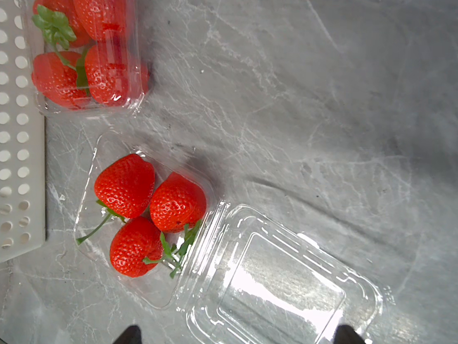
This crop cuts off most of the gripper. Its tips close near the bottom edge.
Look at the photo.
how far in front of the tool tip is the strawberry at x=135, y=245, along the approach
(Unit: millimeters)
99 millimeters.
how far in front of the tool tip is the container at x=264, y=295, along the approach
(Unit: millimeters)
84 millimeters.
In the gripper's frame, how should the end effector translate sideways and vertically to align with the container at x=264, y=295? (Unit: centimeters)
1.8 centimeters right, 7.1 centimeters down.
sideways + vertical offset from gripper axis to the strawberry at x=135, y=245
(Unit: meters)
0.077 meters left, 0.042 meters down.
